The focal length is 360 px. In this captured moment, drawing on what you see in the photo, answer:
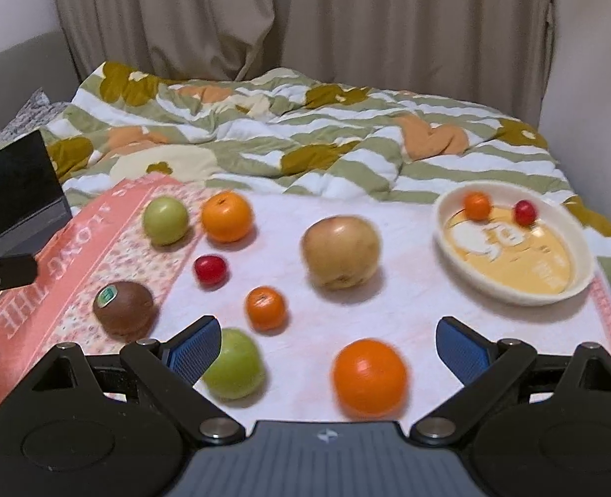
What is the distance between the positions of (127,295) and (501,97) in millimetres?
1595

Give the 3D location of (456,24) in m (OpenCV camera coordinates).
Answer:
(0.585, -0.876, 1.170)

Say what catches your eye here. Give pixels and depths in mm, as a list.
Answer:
- orange [369,378]: 239 mm

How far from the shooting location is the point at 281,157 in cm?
88.6

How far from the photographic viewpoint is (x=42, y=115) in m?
1.123

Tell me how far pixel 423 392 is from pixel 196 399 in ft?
0.801

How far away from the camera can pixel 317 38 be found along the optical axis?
4.345ft

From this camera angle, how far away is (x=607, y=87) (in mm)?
733

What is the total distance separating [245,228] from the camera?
39.3 cm

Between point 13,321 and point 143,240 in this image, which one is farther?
point 143,240

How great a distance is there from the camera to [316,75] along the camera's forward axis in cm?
144.6

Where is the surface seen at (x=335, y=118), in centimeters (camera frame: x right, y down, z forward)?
(9.0, -40.0, 109.0)

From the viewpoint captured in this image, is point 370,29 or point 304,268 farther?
point 370,29

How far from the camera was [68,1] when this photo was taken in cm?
115.2

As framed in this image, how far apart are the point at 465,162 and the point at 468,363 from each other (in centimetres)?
91.6

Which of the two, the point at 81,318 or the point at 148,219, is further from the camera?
the point at 148,219

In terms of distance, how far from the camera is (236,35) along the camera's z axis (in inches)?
48.41

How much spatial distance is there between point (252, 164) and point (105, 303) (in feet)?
2.084
